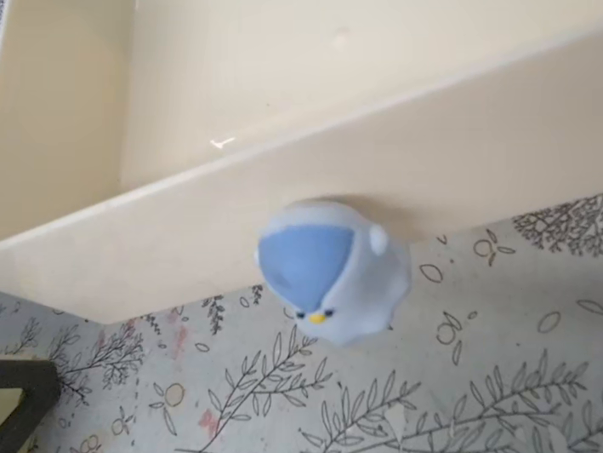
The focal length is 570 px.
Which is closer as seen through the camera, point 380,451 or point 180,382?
point 380,451

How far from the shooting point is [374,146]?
99 mm

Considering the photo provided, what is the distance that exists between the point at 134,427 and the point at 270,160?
0.514 ft

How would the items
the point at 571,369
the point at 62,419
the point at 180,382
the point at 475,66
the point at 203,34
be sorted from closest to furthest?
the point at 475,66
the point at 571,369
the point at 203,34
the point at 180,382
the point at 62,419

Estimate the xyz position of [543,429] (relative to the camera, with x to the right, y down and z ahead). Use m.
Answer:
(0.066, 0.052, 0.156)

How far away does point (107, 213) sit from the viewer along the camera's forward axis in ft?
0.376

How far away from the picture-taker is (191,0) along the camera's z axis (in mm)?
203

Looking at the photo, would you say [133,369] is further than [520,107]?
Yes

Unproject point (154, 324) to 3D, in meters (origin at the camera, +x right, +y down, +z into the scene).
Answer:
(-0.060, 0.037, 0.237)

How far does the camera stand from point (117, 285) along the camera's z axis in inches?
5.83

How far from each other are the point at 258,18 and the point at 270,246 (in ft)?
0.333

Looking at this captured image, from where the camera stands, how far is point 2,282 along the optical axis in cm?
13.9

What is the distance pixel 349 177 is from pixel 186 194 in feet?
0.103

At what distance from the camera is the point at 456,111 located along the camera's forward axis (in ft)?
0.303

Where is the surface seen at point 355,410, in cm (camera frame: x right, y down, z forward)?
(1.7, 5.5, 18.3)

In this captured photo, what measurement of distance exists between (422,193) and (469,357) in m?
0.076

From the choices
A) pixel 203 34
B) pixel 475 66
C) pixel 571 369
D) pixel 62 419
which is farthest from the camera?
pixel 62 419

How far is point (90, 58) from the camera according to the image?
189mm

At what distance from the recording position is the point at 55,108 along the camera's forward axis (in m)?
0.170

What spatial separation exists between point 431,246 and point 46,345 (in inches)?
7.07

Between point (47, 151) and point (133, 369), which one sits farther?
point (133, 369)

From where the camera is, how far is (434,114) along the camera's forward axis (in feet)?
0.304

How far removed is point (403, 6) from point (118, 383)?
172 mm
